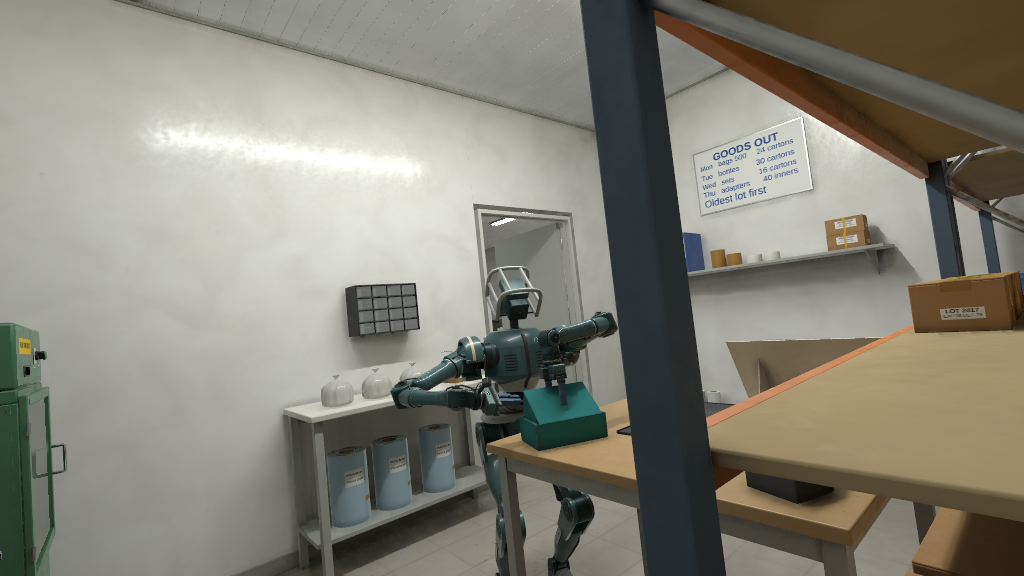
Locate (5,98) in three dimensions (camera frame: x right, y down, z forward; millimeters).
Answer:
(-2178, -815, 1996)

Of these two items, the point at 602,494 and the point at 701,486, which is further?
the point at 602,494

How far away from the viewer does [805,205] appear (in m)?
3.270

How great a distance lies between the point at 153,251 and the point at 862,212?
161.97 inches

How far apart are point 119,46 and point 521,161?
2608 mm

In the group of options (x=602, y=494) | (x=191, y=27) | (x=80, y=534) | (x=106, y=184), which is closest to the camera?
(x=602, y=494)

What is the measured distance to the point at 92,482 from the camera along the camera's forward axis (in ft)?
6.671

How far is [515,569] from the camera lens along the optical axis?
5.035 ft

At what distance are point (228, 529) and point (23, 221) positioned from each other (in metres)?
1.675

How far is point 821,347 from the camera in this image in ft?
4.404

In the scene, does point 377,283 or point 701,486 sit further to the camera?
point 377,283

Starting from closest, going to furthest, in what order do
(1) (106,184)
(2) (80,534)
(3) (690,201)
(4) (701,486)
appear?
(4) (701,486) < (2) (80,534) < (1) (106,184) < (3) (690,201)

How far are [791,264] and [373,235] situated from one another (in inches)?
115.81

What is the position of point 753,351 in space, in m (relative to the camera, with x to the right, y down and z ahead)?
(0.773, 0.203, 1.486)

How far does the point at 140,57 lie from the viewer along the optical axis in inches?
91.26

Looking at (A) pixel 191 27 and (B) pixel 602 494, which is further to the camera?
(A) pixel 191 27

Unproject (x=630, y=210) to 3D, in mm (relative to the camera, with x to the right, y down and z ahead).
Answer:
(95, -62, 371)

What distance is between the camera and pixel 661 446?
0.358 metres

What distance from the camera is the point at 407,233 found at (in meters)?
3.166

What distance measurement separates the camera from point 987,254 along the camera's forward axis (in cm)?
246.2

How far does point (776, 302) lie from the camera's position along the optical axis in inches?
135.42

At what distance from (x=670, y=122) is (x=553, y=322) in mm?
2048

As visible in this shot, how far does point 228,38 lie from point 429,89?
1.281 metres
